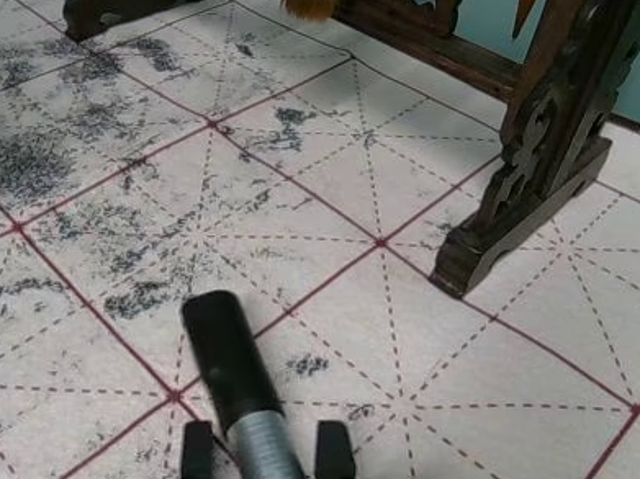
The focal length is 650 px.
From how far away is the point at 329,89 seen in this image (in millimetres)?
327

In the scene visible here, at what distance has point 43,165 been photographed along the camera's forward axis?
0.870ft

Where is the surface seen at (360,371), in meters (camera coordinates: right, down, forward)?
(0.012, 0.042, 0.208)

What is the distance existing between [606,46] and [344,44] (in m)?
0.183

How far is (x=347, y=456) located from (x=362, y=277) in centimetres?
9.3

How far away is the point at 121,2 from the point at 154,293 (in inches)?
8.21

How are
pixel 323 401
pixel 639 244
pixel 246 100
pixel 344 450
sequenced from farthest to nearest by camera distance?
pixel 246 100, pixel 639 244, pixel 323 401, pixel 344 450

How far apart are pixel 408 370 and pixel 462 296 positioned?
1.50 inches

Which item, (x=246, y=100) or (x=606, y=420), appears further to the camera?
(x=246, y=100)

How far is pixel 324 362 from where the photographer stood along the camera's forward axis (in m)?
0.209

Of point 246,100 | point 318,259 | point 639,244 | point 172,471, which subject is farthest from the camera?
point 246,100

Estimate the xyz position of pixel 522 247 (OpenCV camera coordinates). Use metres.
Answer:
(0.076, 0.003, 0.255)

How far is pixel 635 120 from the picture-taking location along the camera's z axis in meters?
0.324

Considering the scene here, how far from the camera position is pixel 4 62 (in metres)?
0.324

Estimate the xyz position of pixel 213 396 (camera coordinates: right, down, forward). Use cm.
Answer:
(-3.1, 4.5, 18.3)

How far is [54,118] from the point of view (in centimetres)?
29.1

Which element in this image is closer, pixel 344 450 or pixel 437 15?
pixel 344 450

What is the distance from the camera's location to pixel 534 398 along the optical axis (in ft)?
0.679

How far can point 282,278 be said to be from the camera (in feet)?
0.762

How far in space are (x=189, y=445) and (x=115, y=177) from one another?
5.29 inches

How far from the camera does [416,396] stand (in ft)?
0.667

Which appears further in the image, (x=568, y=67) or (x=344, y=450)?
(x=568, y=67)

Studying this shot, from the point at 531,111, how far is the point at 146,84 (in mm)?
194
